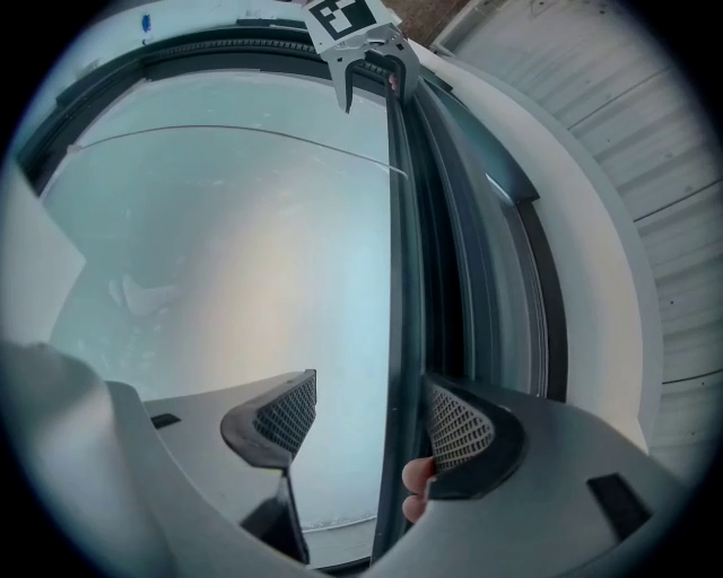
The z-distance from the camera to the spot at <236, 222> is thirteen centimetres.
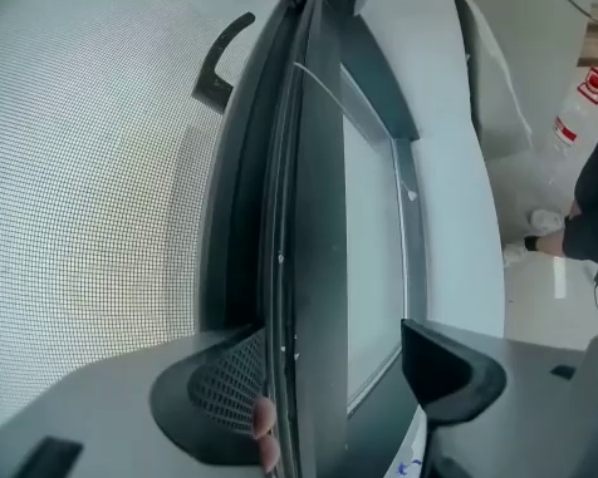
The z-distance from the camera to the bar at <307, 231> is twelve centimetres.
